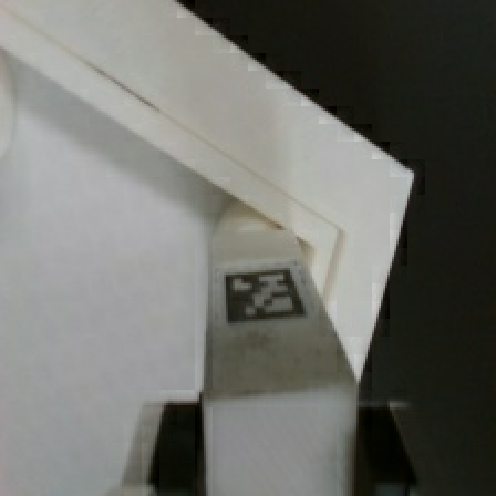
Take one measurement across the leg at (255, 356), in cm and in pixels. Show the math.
Physical size ~ 2.7 cm
Opposite edges: (207, 356), (344, 356)
Size in pixels = 344 - 207 = 137 px
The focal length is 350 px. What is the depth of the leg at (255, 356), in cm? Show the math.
Distance from the camera = focal length * physical size / size in pixels = 350 * 2.7 / 137 = 6.9 cm
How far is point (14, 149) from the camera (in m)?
0.139
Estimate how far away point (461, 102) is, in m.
0.155
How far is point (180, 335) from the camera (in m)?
0.159
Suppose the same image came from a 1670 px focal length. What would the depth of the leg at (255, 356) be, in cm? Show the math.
Distance from the camera = focal length * physical size / size in pixels = 1670 * 2.7 / 137 = 32.9 cm
